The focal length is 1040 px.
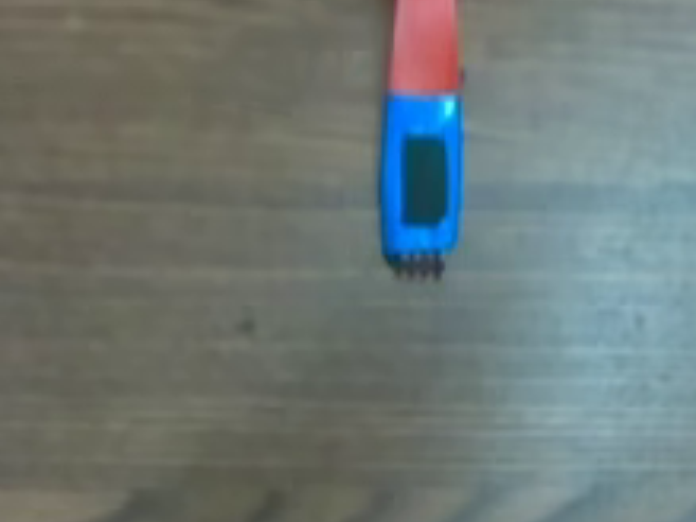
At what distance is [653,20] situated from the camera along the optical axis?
0.313m

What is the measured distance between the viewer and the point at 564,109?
1.028ft

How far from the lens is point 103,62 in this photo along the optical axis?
1.097 feet

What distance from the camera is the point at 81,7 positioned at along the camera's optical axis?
0.337 metres

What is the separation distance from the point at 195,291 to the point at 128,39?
7.9 cm

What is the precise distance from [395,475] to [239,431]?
47 mm

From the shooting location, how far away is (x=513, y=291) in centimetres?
30.9

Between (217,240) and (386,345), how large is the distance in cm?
5.9

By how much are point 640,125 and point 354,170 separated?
0.290 feet

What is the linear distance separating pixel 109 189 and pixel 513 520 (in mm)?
154

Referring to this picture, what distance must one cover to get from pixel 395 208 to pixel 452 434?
0.225ft

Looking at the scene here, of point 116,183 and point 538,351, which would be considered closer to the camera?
point 538,351

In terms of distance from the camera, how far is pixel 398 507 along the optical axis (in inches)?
12.09

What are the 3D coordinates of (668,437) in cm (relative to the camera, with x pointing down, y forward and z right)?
(5.3, 29.8, 9.5)

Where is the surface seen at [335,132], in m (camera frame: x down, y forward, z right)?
(-0.039, 0.322, -0.002)

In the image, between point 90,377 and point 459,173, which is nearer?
point 459,173

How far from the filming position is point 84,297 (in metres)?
0.327

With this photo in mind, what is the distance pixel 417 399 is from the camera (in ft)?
1.016

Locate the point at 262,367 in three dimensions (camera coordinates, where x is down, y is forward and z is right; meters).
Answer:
(0.031, 0.317, -0.023)

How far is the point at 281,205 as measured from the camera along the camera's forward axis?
12.68 inches
